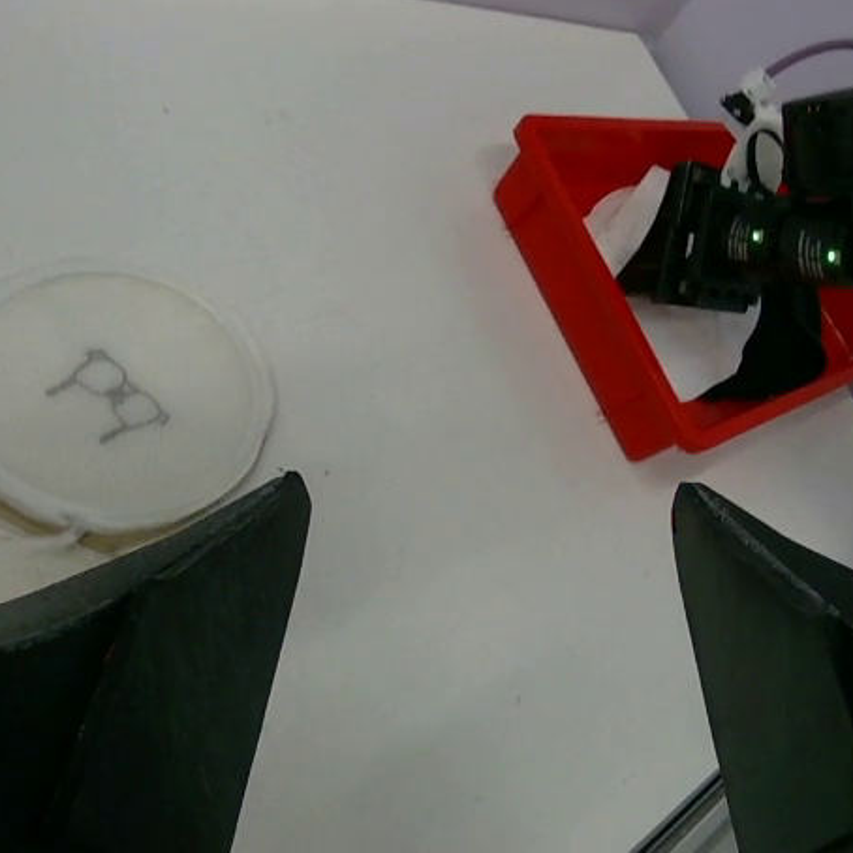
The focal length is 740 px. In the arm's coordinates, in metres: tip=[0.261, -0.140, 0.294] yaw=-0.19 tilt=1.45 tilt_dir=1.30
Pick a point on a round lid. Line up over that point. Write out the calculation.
Round lid: at (104, 401)
Spot straight below the gripper: (204, 700)
Error right in the picture ≈ -0.084 m
Error up in the picture ≈ 0.142 m
Picture right, in the arm's axes = (cos(yaw), sin(yaw)) = (cos(-0.19), sin(-0.19)) = (0.982, -0.189)
Picture up, in the arm's axes = (-sin(yaw), cos(yaw)) = (0.189, 0.982)
Move = error right × picture right + error up × picture up = -0.084 × (0.982, -0.189) + 0.142 × (0.189, 0.982) = (-0.056, 0.155) m
Goal = tip + move = (0.261, -0.140) + (-0.056, 0.155) = (0.205, 0.015) m
Length of the move = √((-0.056)² + 0.155²) = 0.165 m
Already lined up (within 0.02 m)? 0.165 ≥ 0.02, so no
